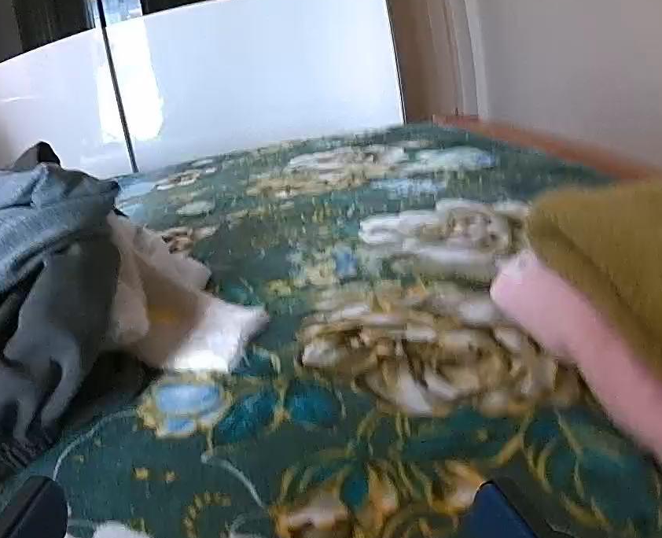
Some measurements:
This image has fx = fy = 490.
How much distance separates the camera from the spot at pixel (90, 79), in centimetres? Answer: Around 152.1 cm
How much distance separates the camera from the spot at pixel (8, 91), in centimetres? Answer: Around 143.7 cm
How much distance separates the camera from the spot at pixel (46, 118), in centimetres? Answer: Around 152.1 cm
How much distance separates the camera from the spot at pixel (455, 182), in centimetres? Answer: Around 76.7 cm
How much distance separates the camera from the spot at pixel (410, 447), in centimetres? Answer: Around 25.0 cm
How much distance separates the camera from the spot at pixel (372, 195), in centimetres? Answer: Around 73.6 cm
